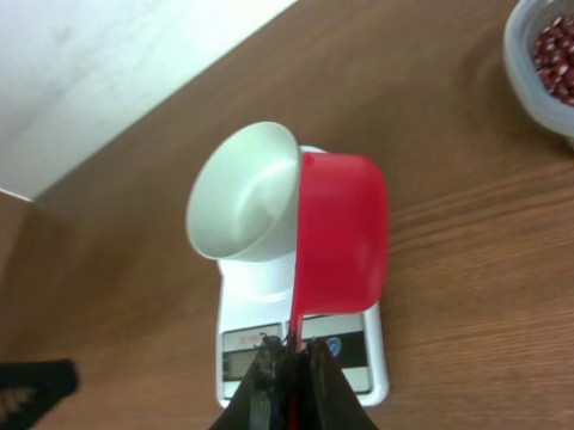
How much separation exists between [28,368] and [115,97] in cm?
59.2

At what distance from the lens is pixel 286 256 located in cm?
31.0

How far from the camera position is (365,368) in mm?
258

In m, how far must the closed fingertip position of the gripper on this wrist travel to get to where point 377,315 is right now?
0.187

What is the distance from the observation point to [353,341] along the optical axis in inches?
10.57

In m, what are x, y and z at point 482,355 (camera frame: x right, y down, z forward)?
(0.120, 0.086, 0.232)

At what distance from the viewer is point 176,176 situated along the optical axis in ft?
1.844

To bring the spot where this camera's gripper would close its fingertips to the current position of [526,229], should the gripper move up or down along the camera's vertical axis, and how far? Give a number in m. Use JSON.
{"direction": "up", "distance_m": 0.025}

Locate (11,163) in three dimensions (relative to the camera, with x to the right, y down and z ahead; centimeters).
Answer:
(-58.9, -11.1, 84.6)

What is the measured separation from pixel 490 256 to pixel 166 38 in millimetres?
560

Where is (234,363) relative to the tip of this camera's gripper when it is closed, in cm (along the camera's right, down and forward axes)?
(-4.7, 9.1, 23.5)

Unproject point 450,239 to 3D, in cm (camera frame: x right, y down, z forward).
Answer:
(11.7, 1.8, 27.3)

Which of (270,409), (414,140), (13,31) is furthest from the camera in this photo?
(13,31)

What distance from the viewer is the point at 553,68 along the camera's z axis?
218 mm

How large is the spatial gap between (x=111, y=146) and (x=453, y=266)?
0.706m

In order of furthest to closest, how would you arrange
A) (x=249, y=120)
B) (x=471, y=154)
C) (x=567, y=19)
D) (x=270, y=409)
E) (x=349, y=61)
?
(x=249, y=120), (x=349, y=61), (x=471, y=154), (x=567, y=19), (x=270, y=409)

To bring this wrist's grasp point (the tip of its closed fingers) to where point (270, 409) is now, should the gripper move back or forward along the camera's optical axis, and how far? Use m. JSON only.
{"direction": "back", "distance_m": 0.033}

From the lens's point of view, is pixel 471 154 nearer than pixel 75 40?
Yes

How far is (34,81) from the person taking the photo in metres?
0.668

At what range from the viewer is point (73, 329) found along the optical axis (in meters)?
0.572

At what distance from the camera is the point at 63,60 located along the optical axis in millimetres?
632

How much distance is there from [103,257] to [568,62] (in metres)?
0.610

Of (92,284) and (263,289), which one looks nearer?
(263,289)

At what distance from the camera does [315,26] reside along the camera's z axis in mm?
493

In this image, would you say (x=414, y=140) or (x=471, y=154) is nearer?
(x=471, y=154)

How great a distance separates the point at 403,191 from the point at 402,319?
0.337 ft

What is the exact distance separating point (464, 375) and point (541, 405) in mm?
42
